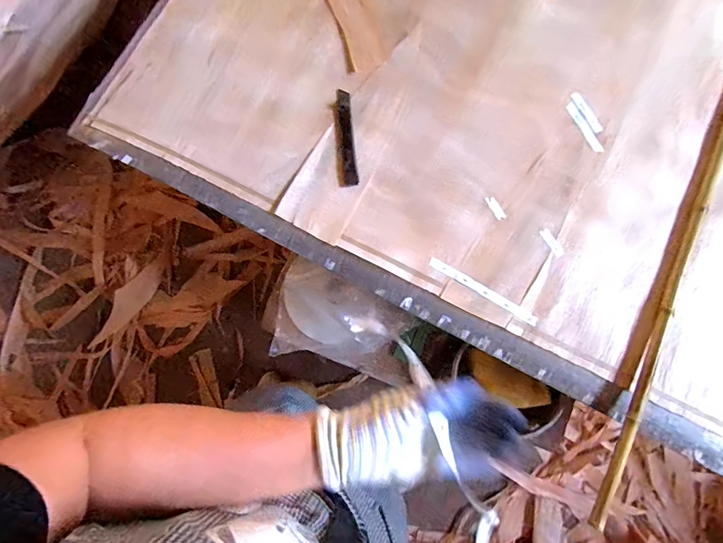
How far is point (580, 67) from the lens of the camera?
0.582 m

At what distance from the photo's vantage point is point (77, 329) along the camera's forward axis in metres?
1.435

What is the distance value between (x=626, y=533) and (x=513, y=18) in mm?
1445

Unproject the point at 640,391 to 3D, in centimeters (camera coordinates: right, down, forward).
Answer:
(35.7, 15.4, 48.3)

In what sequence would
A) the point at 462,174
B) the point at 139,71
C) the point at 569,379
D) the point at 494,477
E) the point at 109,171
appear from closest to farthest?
1. the point at 569,379
2. the point at 462,174
3. the point at 139,71
4. the point at 494,477
5. the point at 109,171

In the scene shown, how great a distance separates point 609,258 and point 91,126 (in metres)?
0.834

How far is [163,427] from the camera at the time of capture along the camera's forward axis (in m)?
0.291

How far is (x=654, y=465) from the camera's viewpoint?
3.896ft

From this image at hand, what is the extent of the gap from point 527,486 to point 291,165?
123.5 centimetres

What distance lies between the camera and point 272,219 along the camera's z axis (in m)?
0.566

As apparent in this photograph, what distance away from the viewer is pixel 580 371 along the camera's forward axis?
0.505 m

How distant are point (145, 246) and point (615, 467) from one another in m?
1.535

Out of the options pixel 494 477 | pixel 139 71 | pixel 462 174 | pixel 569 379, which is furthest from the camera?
pixel 494 477

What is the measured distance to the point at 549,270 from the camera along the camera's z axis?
527 millimetres

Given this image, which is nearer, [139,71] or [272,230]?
[272,230]

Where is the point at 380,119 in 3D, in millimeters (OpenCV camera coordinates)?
(29, -231, 573)

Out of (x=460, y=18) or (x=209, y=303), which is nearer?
(x=460, y=18)

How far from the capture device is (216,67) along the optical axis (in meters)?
0.605

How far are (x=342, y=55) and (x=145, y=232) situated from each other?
1.158 metres

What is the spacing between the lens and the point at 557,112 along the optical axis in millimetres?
571

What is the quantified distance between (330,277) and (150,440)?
412 millimetres

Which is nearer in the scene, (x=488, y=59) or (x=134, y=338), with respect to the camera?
(x=488, y=59)

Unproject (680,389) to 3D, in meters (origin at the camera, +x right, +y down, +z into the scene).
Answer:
(0.420, 0.155, 0.495)
